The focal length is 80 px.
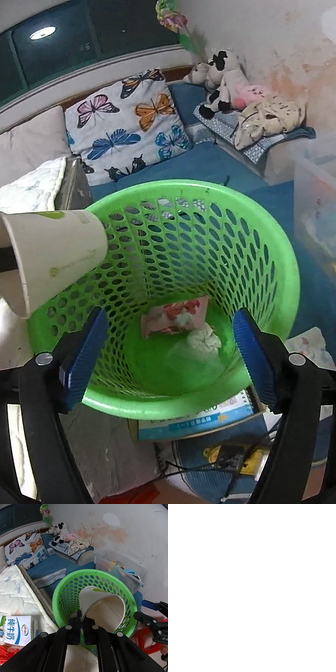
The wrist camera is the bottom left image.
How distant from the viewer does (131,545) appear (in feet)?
1.888

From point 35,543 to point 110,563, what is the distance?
0.939 metres

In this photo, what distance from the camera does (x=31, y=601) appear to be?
19.1 cm

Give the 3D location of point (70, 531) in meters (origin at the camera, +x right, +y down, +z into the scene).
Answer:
(-0.182, -0.834, 0.952)

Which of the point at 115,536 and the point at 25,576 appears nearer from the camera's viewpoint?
the point at 25,576

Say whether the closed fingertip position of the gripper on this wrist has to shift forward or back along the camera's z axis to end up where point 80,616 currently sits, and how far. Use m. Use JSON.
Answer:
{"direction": "back", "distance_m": 0.032}

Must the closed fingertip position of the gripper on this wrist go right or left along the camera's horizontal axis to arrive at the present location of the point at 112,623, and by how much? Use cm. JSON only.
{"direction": "right", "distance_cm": 5.4}

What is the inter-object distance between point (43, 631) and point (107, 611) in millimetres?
141

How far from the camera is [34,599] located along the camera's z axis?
20.0cm

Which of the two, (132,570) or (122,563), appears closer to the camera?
(132,570)

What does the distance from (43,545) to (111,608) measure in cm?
117.9

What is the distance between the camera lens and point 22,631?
97 mm

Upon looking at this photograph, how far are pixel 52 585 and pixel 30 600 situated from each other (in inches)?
18.54

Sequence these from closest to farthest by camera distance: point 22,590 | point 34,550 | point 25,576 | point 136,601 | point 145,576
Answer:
point 22,590 → point 25,576 → point 145,576 → point 136,601 → point 34,550

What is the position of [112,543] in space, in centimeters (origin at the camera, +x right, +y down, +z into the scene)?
(29.7, -46.3, 70.5)

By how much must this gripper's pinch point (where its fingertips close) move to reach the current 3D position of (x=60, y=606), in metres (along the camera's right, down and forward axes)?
(-0.058, 0.010, 0.080)

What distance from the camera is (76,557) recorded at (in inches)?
32.13

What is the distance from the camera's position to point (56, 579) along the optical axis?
2.228 feet

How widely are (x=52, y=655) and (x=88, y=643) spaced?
35 mm

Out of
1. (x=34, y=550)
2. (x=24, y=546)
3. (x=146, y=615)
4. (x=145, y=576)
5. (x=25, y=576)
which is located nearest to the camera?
(x=146, y=615)

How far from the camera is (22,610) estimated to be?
16.6 cm

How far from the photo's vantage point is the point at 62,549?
3.048ft

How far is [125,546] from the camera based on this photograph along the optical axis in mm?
624

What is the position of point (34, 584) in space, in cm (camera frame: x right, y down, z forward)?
(-18.3, -1.4, 25.5)

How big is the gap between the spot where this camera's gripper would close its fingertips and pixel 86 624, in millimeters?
49

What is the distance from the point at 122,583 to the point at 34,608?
31.0 centimetres

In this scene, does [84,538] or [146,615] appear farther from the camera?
[84,538]
